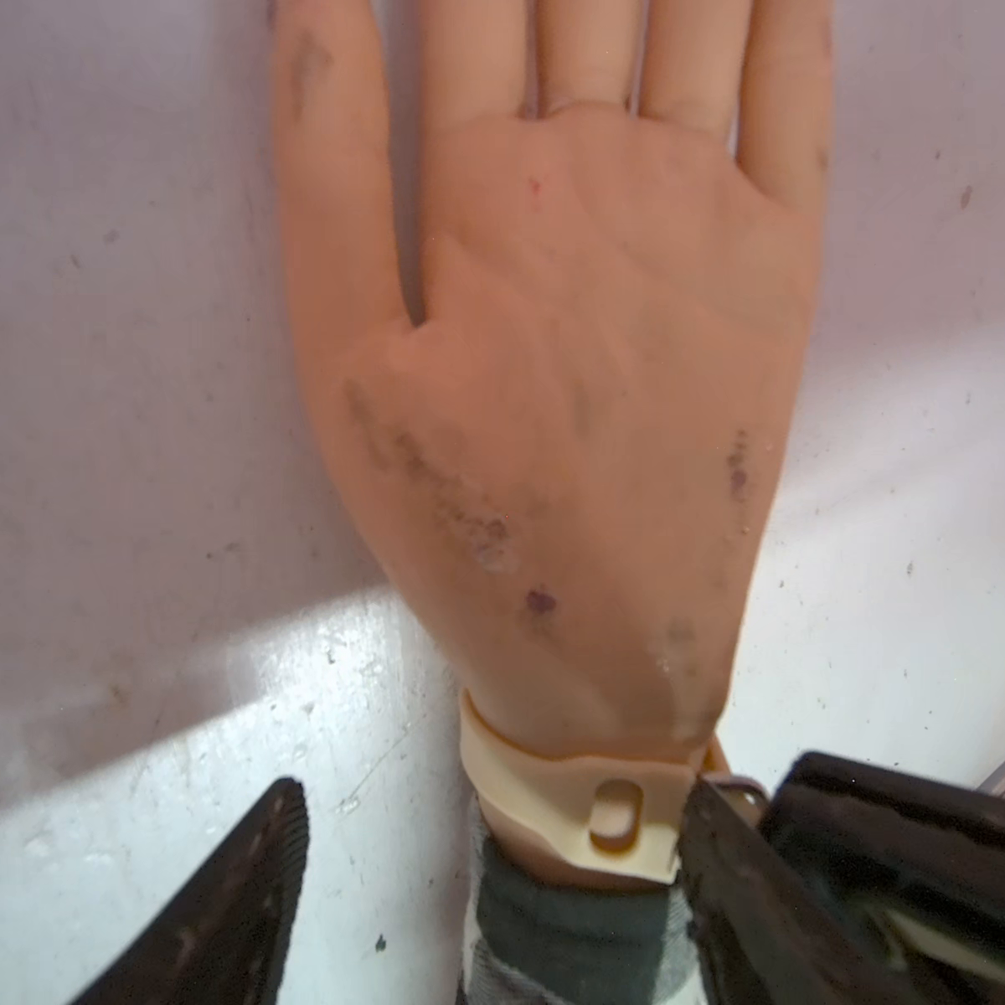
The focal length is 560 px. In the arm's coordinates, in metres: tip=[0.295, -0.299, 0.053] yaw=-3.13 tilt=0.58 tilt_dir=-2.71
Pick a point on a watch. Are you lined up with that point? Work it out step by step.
Watch: at (574, 804)
Spot straight below the gripper: (394, 695)
Gap right in the picture: about 0.021 m
Gap up in the picture: about -0.008 m
Picture right, in the arm's axes = (cos(yaw), sin(yaw)) = (cos(-3.13), sin(-3.13)) = (-1.000, -0.012)
Picture up, in the arm's axes = (-sin(yaw), cos(yaw)) = (0.012, -1.000)
Move = gap right * picture right + gap up * picture up = 0.021 * (-1.000, -0.012) + (-0.008) * (0.012, -1.000) = (-0.021, 0.008) m
Target = tip + move = (0.295, -0.299) + (-0.021, 0.008) = (0.274, -0.291) m
Length of the move = sqrt((-0.021)^2 + 0.008^2) = 0.022 m
Lined up (within 0.02 m)? 0.022 >= 0.02, so no
